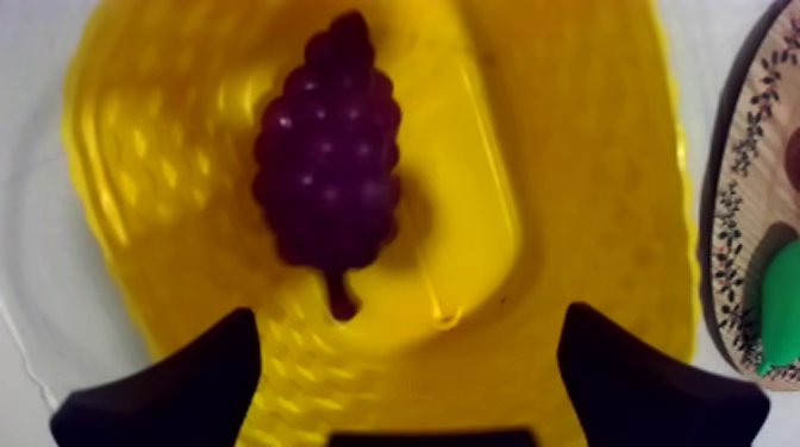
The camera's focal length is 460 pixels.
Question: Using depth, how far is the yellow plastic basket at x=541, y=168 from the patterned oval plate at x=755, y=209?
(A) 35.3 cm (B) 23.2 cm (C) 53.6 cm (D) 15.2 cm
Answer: D

